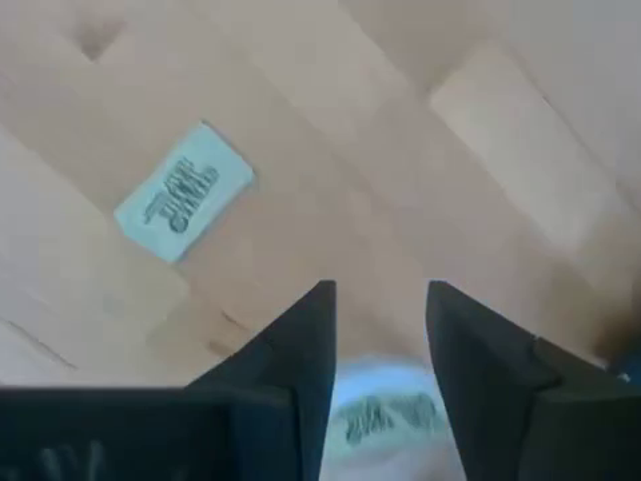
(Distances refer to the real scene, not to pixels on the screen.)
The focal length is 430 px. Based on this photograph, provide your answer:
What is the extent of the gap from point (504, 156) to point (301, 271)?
11.7 cm

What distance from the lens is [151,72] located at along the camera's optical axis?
0.629 ft

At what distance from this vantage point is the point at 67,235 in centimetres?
19.7

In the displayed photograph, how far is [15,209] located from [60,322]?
54 millimetres

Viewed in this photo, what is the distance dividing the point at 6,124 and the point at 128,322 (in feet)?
0.326

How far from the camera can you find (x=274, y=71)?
0.648 ft

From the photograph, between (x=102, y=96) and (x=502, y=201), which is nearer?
(x=102, y=96)

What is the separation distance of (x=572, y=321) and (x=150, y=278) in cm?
22.0

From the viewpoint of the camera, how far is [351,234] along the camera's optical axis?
212 mm

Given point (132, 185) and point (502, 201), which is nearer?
point (132, 185)

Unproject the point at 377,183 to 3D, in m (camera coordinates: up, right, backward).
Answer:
(0.027, 0.028, -0.210)

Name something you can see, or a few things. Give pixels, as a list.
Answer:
- sachet [377, 414]

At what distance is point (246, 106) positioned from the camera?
0.198m

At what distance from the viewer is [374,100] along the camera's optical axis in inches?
8.05

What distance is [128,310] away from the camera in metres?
0.205

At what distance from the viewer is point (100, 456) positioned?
0.038 metres

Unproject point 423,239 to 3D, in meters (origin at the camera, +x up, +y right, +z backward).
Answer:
(0.000, 0.052, -0.216)
